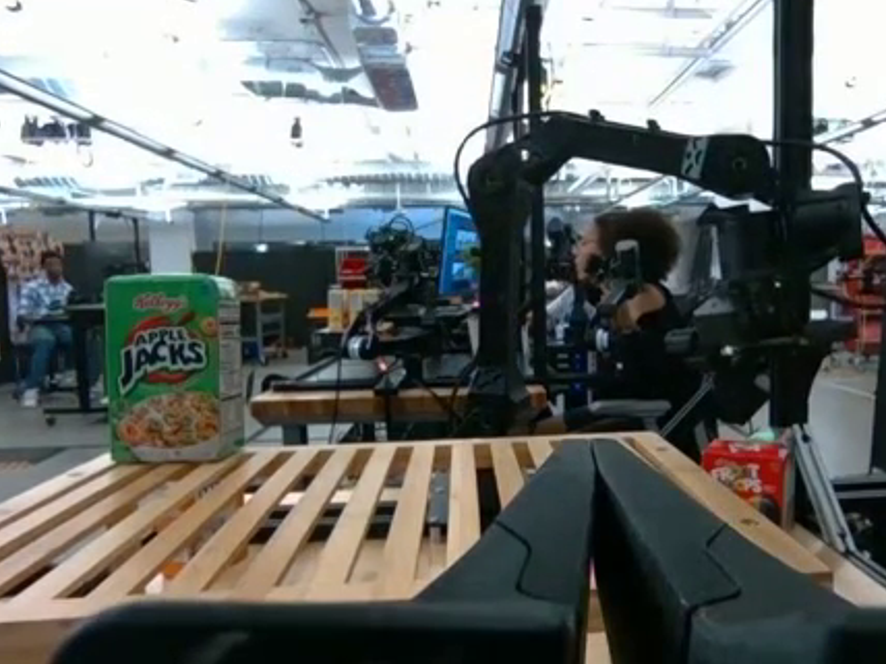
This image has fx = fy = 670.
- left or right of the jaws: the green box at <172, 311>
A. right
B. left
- B
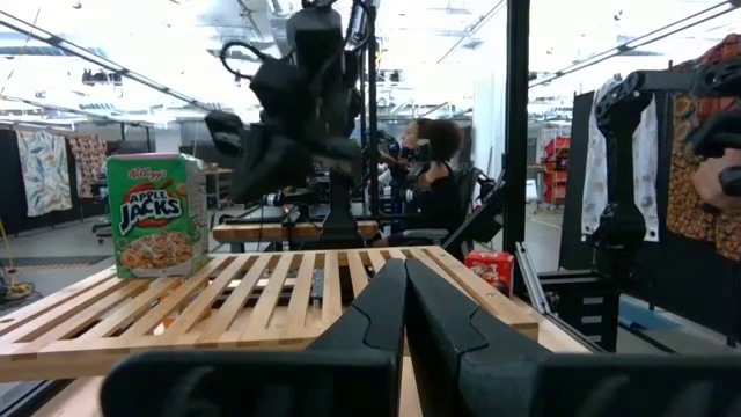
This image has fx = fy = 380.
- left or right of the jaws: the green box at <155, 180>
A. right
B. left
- B
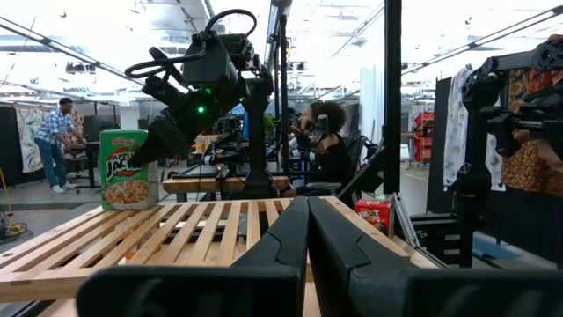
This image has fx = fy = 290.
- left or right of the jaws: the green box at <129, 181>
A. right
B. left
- B
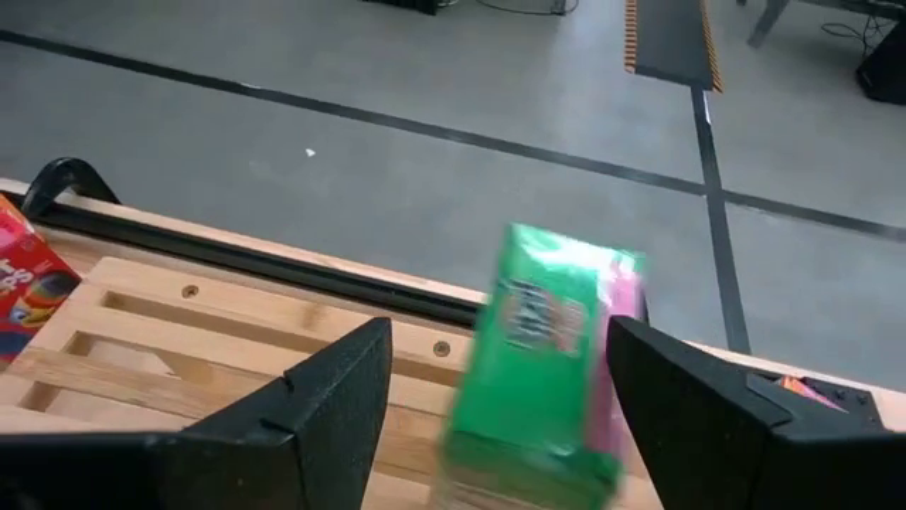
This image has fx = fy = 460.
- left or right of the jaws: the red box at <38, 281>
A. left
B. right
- A
